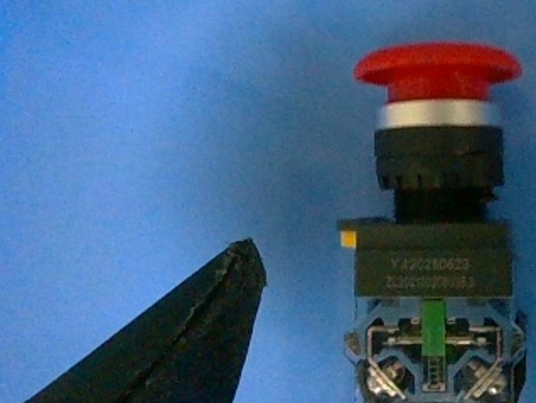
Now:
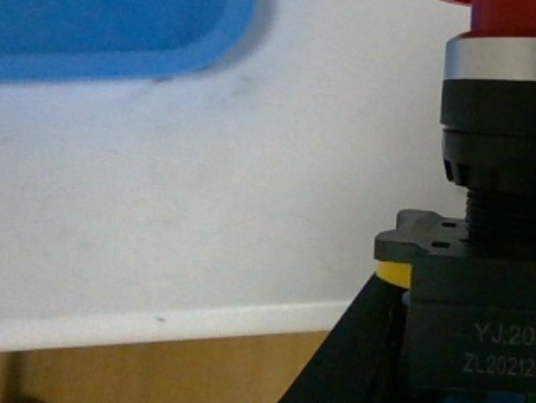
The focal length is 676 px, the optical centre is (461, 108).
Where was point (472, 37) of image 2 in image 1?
moved
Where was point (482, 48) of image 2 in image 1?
moved
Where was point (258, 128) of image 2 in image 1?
out of view
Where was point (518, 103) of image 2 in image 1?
moved
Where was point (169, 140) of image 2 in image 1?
out of view
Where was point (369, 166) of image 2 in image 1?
out of view
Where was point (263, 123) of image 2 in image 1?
out of view
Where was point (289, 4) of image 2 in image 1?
hidden
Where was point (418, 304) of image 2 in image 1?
on the gripper
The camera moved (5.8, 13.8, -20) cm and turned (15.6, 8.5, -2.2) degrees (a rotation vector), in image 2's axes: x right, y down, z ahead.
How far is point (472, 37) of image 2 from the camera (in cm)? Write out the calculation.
In image 1: it moved, so can't triangulate
Depth ~ 8.1 cm
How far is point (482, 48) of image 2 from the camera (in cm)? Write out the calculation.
In image 1: it moved, so can't triangulate
Depth ~ 7.9 cm
